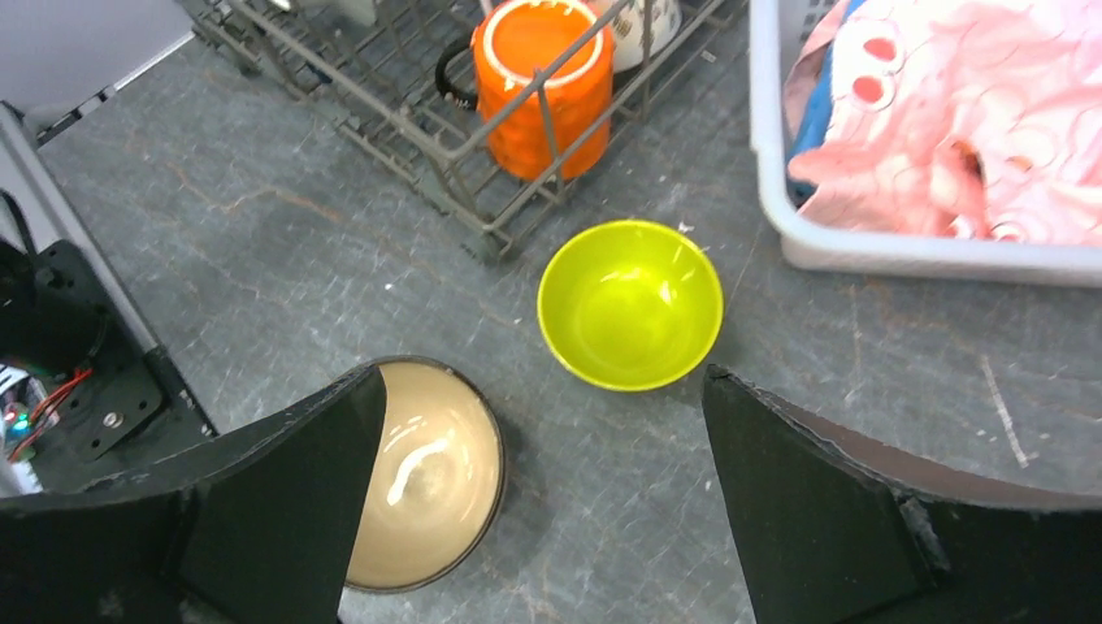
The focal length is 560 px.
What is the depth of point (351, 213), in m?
0.46
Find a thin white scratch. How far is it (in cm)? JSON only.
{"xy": [989, 373], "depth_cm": 35.5}
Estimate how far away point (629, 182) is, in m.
0.44
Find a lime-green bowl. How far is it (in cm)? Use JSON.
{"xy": [629, 304], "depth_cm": 39.1}
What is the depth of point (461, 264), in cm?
43.0
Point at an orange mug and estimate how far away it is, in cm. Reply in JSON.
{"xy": [529, 29], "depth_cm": 32.9}
